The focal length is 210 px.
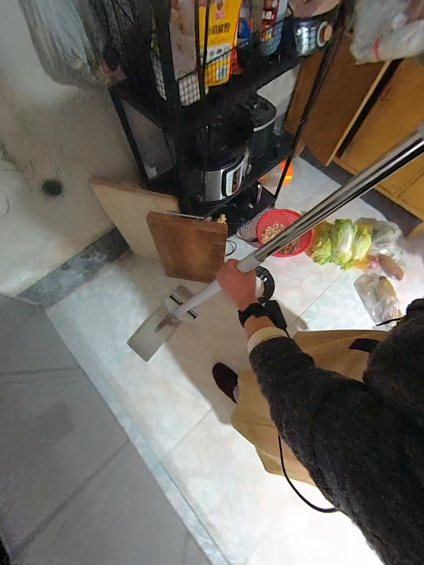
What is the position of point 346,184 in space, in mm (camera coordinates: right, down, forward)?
(173, -126, 267)

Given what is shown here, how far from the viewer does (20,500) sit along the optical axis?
0.516m

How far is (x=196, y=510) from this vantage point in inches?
34.56

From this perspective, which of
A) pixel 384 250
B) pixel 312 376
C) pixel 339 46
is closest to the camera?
pixel 312 376

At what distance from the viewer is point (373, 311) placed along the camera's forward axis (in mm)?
1175

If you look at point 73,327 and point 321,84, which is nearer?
point 321,84

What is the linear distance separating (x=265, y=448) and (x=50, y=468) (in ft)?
2.190

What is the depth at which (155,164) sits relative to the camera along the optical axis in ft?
3.050

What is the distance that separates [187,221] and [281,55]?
56.1 centimetres

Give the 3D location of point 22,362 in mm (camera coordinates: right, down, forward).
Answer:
(-896, 377, 978)

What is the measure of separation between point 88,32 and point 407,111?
1466 mm

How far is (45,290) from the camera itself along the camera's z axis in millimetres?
1063

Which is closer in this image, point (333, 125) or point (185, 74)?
point (185, 74)

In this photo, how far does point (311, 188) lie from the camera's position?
4.734 feet

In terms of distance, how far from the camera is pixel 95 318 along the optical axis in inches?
46.61

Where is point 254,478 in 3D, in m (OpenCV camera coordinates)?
(0.199, 0.910, 0.960)

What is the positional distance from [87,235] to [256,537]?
4.958 feet

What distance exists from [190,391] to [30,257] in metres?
0.953

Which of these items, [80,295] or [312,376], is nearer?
[312,376]

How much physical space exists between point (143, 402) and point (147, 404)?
2.2 cm

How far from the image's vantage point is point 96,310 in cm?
119.5

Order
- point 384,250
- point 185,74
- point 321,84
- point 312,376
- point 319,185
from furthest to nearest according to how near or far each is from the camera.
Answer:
point 319,185 → point 384,250 → point 321,84 → point 185,74 → point 312,376

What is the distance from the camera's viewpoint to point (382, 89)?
0.973m
